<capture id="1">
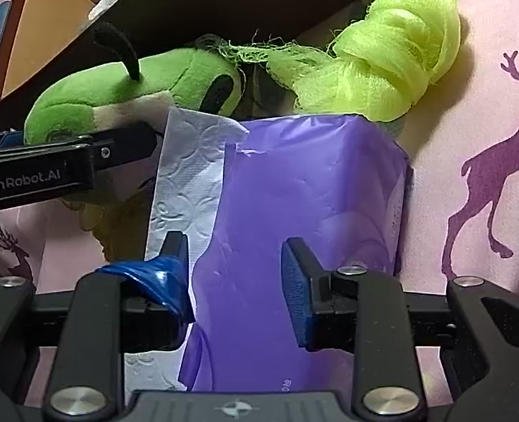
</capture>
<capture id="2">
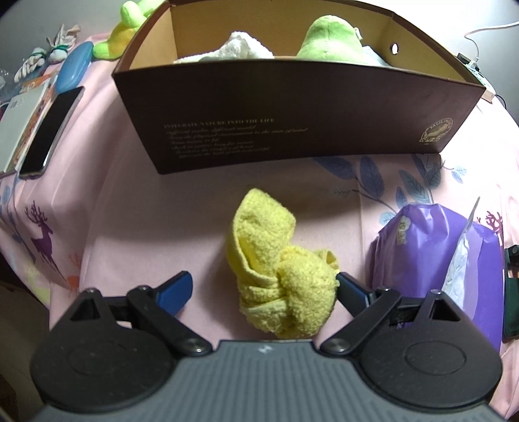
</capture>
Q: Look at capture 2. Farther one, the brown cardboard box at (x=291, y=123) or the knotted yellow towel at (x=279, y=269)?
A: brown cardboard box
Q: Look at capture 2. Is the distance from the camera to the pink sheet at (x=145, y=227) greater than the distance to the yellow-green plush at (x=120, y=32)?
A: No
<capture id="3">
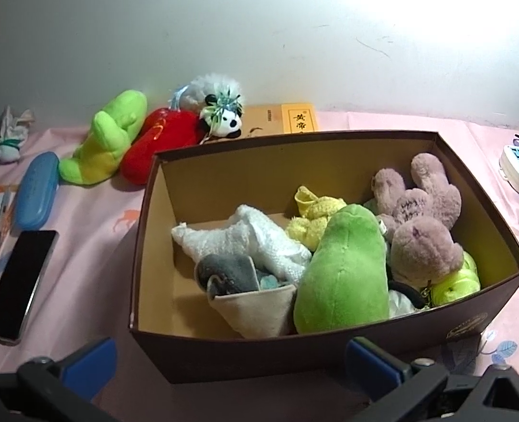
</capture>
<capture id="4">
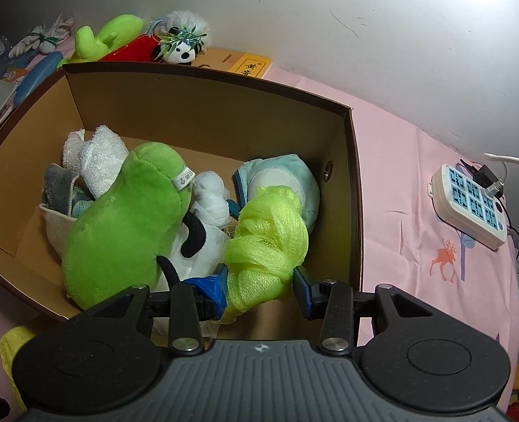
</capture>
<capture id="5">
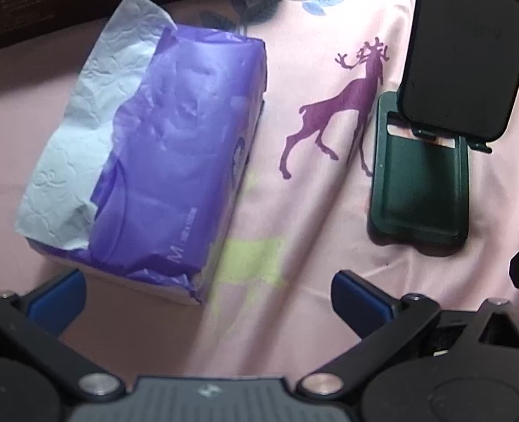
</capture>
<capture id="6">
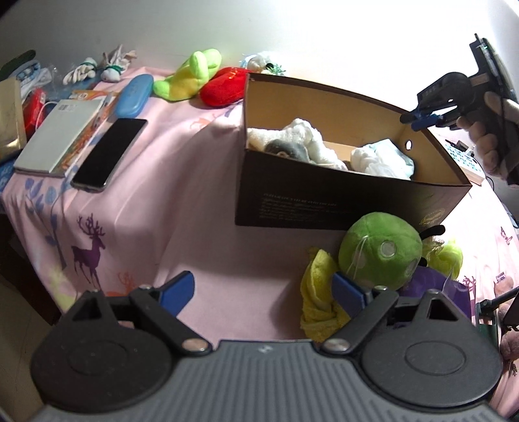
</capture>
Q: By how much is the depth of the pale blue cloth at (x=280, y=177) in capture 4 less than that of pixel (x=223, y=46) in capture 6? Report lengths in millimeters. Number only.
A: 259
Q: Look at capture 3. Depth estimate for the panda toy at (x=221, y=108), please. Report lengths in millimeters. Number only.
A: 551
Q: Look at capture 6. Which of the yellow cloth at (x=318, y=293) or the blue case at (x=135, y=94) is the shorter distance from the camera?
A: yellow cloth
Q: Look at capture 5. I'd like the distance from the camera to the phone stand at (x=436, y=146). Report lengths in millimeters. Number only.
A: 252
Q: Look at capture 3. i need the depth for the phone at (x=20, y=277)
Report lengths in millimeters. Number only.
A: 396
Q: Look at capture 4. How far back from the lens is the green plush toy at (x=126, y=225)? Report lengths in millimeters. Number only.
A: 150
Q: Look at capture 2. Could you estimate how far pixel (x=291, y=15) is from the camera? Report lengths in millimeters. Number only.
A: 248
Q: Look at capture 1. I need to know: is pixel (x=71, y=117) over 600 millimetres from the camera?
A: No
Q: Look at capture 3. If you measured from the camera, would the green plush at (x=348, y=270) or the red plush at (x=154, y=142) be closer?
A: green plush
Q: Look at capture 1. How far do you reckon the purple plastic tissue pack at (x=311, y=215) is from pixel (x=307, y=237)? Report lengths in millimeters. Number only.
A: 9
